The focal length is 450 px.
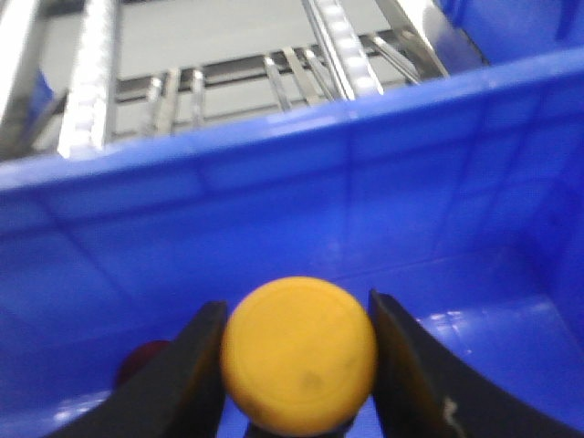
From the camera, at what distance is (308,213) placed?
24.5 cm

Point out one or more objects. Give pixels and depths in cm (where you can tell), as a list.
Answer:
- blue box [275,209]: 23.7 cm
- dark red button [140,360]
- yellow button [297,356]: 9.9 cm

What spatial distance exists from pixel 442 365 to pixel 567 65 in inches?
7.49

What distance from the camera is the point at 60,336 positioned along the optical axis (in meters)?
0.296

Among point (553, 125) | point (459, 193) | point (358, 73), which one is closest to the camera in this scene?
point (553, 125)

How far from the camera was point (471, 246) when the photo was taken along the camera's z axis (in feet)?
1.016

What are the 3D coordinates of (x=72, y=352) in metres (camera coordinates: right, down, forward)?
(-0.154, 0.099, 0.312)

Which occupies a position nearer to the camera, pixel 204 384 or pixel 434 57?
pixel 204 384

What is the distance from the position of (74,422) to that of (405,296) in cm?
27.7

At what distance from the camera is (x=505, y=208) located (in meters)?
0.282

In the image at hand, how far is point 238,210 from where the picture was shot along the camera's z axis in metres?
0.232

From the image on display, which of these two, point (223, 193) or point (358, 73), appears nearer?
point (223, 193)

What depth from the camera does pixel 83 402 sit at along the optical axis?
29.2 cm

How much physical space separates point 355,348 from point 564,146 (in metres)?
0.204

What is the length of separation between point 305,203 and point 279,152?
0.041 m

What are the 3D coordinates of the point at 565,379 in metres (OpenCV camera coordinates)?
(0.166, 0.104, 0.277)

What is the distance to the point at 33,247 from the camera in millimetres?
224

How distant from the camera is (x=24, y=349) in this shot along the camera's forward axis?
0.299 metres
